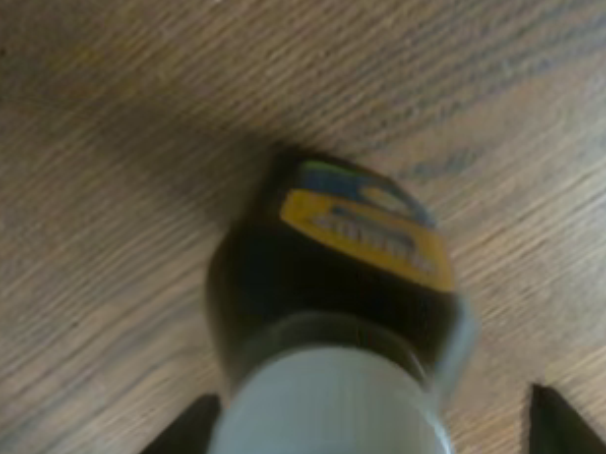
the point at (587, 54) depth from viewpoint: 15 centimetres
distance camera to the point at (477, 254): 17 centimetres
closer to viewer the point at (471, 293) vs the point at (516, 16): the point at (516, 16)
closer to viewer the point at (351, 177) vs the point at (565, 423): the point at (565, 423)
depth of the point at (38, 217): 18 centimetres
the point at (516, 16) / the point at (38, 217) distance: 14 centimetres
